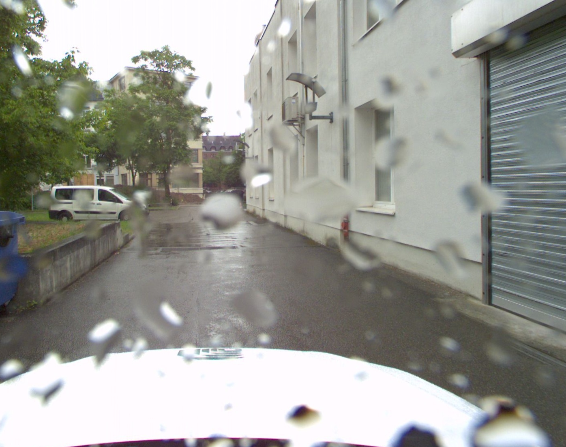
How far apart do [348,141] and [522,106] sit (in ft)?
16.3

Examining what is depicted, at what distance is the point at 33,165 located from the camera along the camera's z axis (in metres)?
8.65

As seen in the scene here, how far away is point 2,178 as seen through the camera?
8.39m

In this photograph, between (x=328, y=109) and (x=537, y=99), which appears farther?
(x=328, y=109)

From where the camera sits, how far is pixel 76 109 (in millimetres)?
9875

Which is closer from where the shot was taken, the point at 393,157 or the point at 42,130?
the point at 393,157

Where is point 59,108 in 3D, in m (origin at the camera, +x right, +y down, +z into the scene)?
(-6.02, -3.05, 9.44)

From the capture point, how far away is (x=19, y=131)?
7.32 metres

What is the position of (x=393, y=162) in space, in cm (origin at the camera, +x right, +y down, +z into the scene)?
(191, -112, 769)

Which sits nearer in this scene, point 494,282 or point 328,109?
point 494,282

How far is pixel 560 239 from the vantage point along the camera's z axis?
4.75 metres

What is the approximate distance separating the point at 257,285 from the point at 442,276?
2827mm

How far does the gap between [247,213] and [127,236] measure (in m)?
12.5

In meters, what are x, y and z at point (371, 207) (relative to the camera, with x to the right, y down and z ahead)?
(1.87, -0.39, 9.51)

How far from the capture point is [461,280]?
20.7ft

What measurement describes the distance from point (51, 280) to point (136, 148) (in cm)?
2958

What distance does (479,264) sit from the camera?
19.4ft

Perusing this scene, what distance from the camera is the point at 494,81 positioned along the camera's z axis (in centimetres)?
540

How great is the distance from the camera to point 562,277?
15.6ft

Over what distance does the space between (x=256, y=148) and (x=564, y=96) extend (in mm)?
17689

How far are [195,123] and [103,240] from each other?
31.7 m

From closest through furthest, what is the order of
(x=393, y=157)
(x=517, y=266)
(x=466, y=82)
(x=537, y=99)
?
1. (x=537, y=99)
2. (x=517, y=266)
3. (x=466, y=82)
4. (x=393, y=157)

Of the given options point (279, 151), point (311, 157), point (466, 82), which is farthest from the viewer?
point (279, 151)
